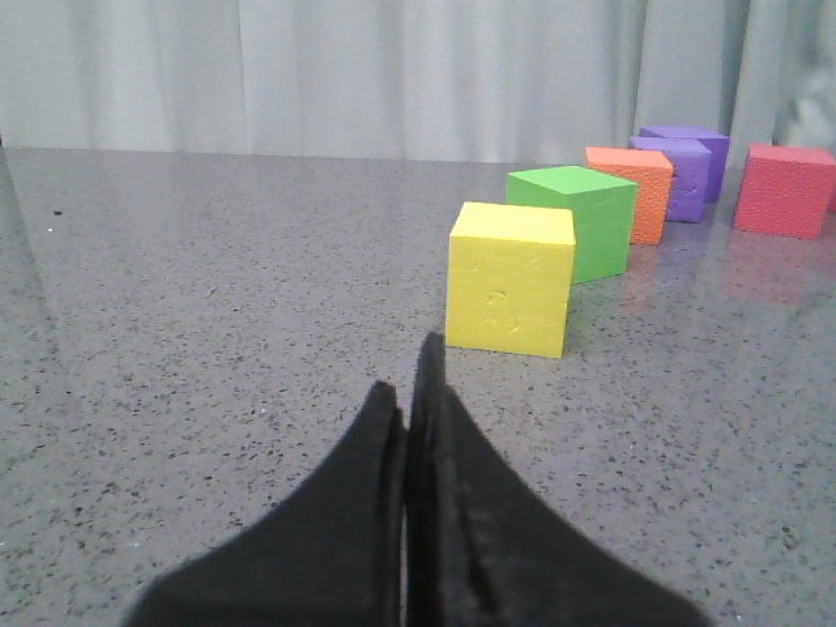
nearer of the green cube seen at column 598, row 199 and the red cube seen at column 788, row 182: The green cube
measured depth of the yellow cube seen at column 512, row 254: 30.7 cm
the yellow cube seen at column 512, row 254 real width: 5.9 cm
